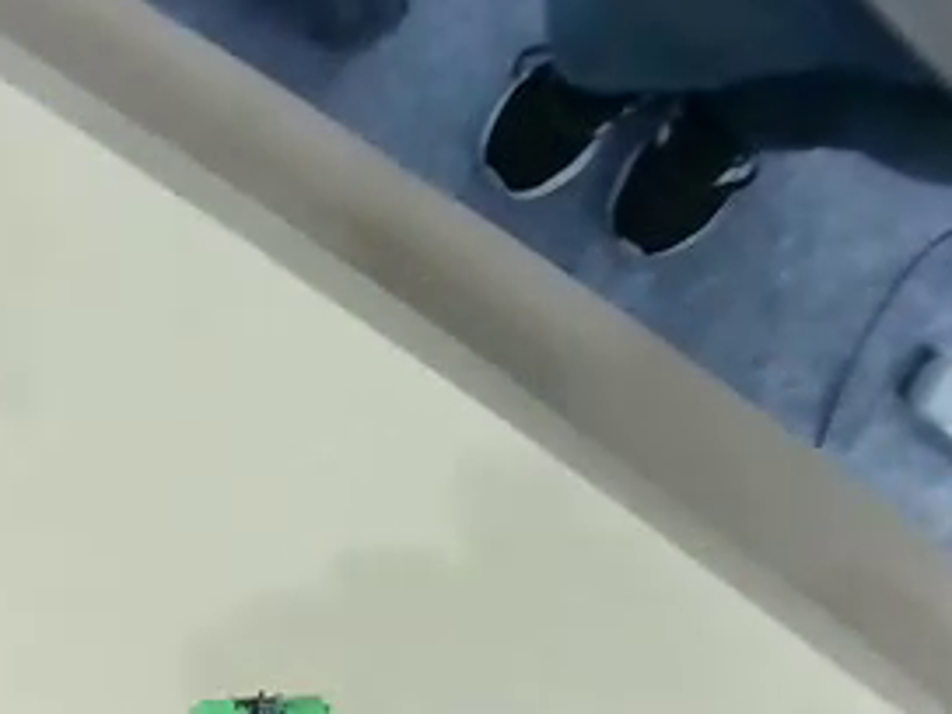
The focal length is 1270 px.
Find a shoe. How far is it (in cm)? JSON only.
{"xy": [680, 176], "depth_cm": 114.5}
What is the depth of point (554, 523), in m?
0.223
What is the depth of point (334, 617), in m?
0.231
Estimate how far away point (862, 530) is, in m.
0.339
